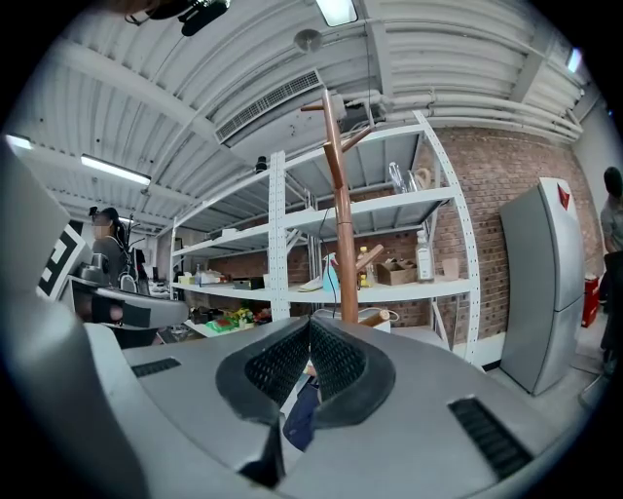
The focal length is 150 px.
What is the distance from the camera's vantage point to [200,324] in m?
1.23

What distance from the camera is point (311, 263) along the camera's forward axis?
1.36 meters

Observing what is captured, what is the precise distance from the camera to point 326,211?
725mm

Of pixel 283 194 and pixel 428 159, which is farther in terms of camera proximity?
pixel 428 159

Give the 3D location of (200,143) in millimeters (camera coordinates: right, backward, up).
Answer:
(-1546, -1499, 1455)

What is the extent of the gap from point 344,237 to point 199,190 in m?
3.57

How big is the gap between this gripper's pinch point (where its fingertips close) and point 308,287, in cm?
69.6

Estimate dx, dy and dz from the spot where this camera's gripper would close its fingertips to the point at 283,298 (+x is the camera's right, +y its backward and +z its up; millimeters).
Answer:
(-148, -688, -228)

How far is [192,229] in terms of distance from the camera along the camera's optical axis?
193.8cm

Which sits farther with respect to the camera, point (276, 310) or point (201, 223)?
point (201, 223)

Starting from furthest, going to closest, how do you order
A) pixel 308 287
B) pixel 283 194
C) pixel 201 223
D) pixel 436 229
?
pixel 201 223 → pixel 436 229 → pixel 283 194 → pixel 308 287

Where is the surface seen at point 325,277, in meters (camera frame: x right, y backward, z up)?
(0.075, -0.766, -0.152)

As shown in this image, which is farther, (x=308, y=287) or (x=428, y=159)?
(x=428, y=159)

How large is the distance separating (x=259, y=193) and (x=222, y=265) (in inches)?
56.37

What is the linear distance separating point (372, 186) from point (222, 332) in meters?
1.89

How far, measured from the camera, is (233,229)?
1103 mm

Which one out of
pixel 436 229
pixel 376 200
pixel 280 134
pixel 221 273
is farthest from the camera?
pixel 221 273

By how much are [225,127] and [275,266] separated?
1612mm

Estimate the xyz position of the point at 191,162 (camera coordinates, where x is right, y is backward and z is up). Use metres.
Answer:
(-1.930, -1.778, 1.386)

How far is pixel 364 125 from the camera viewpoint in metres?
1.27

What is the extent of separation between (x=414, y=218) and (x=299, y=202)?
1.09 metres

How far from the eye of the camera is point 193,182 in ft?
7.49

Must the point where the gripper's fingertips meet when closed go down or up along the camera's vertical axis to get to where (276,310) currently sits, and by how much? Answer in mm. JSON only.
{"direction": "down", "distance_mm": 302}

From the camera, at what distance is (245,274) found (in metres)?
1.82

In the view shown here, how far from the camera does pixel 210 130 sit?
4.089 feet

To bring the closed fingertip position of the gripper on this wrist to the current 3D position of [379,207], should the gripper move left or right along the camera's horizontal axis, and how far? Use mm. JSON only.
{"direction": "right", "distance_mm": 319}

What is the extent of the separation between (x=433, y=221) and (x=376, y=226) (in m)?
0.42
